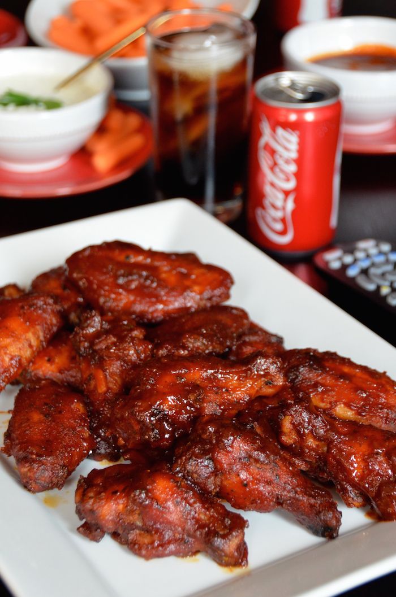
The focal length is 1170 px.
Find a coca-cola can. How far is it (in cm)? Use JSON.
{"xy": [294, 162], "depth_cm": 71.6}
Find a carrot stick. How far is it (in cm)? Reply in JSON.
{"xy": [120, 31], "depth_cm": 92.8}
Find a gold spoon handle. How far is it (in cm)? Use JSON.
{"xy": [102, 56], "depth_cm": 84.6}
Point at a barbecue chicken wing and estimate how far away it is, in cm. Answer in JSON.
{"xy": [188, 396], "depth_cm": 56.8}
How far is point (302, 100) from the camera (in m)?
0.706
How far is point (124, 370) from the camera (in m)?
0.589
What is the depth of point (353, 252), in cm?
72.6
